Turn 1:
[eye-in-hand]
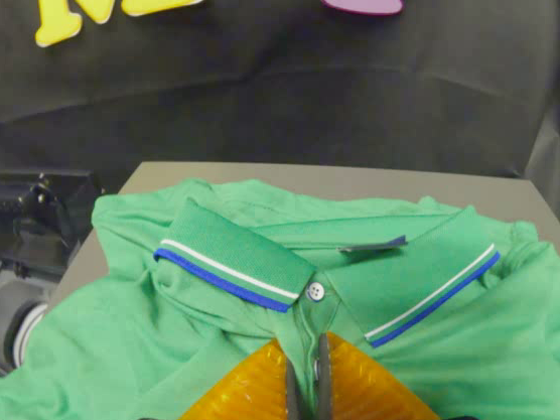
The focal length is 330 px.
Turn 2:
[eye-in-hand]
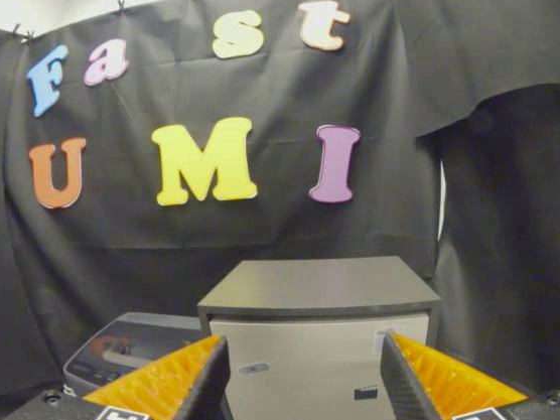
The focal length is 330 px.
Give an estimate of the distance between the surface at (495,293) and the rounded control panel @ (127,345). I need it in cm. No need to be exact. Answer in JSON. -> {"estimate_cm": 99}
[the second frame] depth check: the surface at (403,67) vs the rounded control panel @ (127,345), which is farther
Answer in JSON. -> {"estimate": "surface at (403,67)"}
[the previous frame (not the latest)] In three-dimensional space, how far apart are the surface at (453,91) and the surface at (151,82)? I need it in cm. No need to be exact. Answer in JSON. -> {"estimate_cm": 53}
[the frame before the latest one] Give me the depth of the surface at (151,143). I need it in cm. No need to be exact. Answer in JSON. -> {"estimate_cm": 62}
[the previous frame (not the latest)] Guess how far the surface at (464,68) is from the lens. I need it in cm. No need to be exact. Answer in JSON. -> {"estimate_cm": 42}
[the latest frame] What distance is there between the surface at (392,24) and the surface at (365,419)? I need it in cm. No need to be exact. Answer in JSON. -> {"estimate_cm": 129}
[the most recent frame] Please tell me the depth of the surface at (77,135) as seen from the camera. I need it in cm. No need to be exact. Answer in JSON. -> {"estimate_cm": 110}
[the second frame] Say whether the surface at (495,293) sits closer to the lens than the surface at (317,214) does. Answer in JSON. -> {"estimate": true}
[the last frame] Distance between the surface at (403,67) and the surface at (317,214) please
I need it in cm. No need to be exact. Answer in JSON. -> {"estimate_cm": 63}
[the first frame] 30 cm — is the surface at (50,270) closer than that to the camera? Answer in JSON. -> {"estimate": false}
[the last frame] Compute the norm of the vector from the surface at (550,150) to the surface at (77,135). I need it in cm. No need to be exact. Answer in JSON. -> {"estimate_cm": 150}
